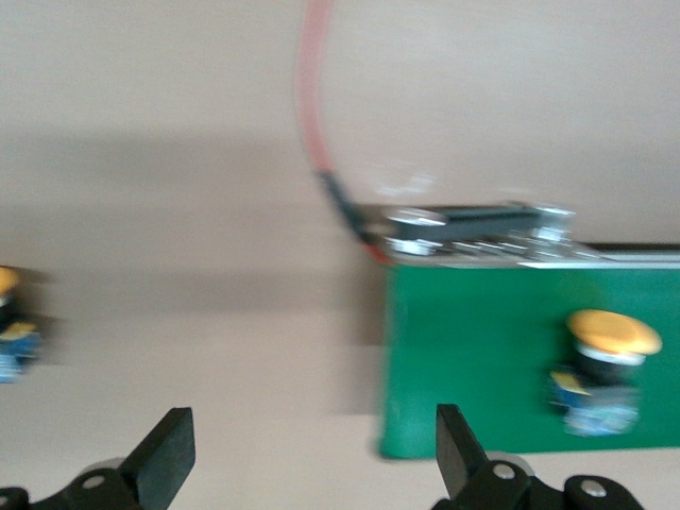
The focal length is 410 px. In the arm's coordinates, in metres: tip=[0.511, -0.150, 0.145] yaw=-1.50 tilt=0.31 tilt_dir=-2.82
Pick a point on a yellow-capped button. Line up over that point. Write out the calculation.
Yellow-capped button: pixel (610, 332)
Where the gripper would land: (312, 265)
Gap right in the image ≈ 0.179 m
Gap up in the image ≈ -0.019 m
Image right, in the arm's axes = (cos(yaw), sin(yaw)) = (cos(-1.50), sin(-1.50)) = (0.071, -0.997)
Image up, in the arm's axes = (-sin(yaw), cos(yaw)) = (0.997, 0.071)
Move = gap right * image right + gap up * image up = 0.179 * (0.071, -0.997) + (-0.019) * (0.997, 0.071) = (-0.006, -0.180) m
Target = tip + move = (0.511, -0.150) + (-0.006, -0.180) = (0.505, -0.330) m
Distance to move = sqrt((-0.006)^2 + (-0.180)^2) = 0.180 m
Lined up before the move (within 0.02 m)? 0.180 >= 0.02, so no
